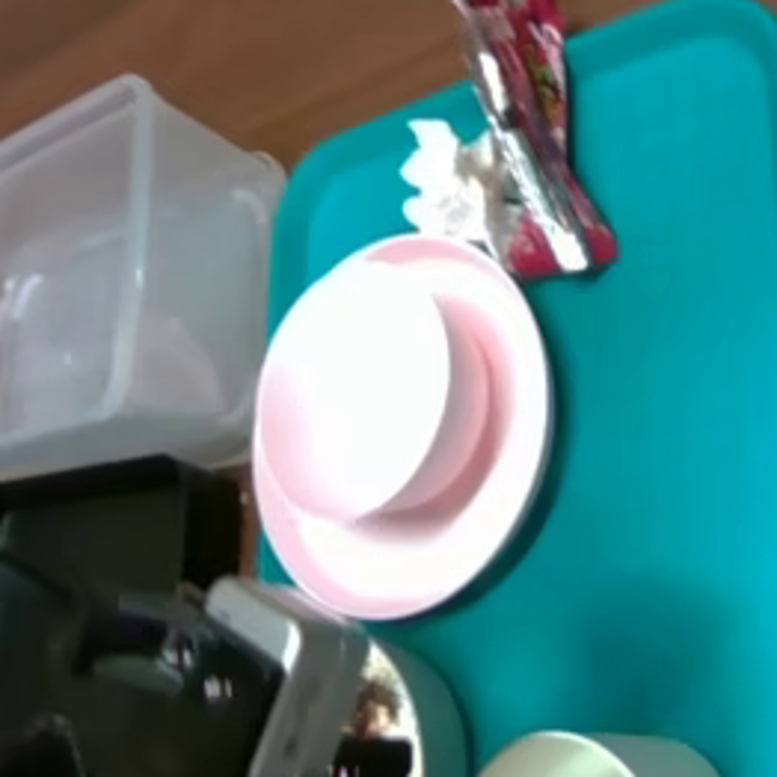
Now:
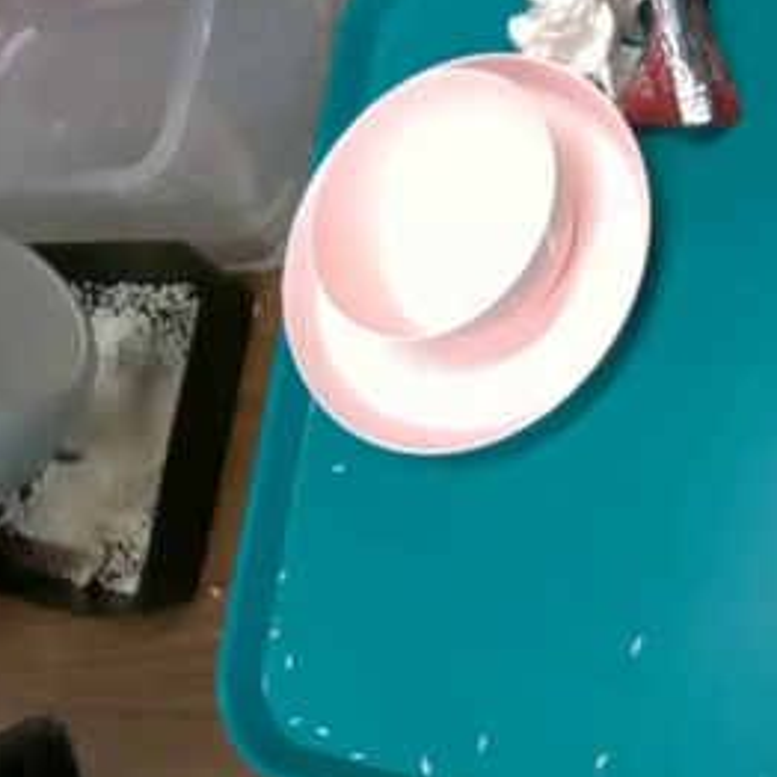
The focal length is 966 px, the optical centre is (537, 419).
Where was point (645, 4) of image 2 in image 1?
[510, 171]
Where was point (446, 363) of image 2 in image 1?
[396, 531]
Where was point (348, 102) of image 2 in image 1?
[292, 297]
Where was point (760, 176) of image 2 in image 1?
[644, 305]
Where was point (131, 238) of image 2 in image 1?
[125, 457]
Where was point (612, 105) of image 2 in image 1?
[498, 266]
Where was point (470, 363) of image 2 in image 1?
[419, 526]
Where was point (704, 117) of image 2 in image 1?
[581, 262]
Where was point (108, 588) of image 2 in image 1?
out of view
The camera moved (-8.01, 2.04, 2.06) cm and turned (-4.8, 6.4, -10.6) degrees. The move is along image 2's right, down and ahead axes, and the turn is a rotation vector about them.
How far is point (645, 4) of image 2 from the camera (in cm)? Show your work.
In image 1: (510, 171)
Lens distortion: small
Without the rotation = (510, 171) rotated by (4.8, -6.4, 10.6) degrees = (455, 70)
Shift in x = 455 - 645 = -190 px
Pixels from centre = 455 - 537 = -82 px
Depth = (focal length * move right - pixels from centre * move ahead) / shift = (966 * (-8.01) - (-82) * 2.06) / (-190) = (-7737.66 - (-168.92)) / (-190) = -7568.74 / (-190) = 39.8 cm
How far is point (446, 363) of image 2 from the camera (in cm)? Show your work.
In image 1: (396, 531)
Lens distortion: small
Without the rotation = (396, 531) rotated by (4.8, -6.4, 10.6) degrees = (274, 413)
Shift in x = 274 - 446 = -172 px
Pixels from centre = 274 - 537 = -263 px
Depth = (focal length * move right - pixels from centre * move ahead) / shift = (966 * (-8.01) - (-263) * 2.06) / (-172) = (-7737.66 - (-541.78)) / (-172) = -7195.88 / (-172) = 41.8 cm
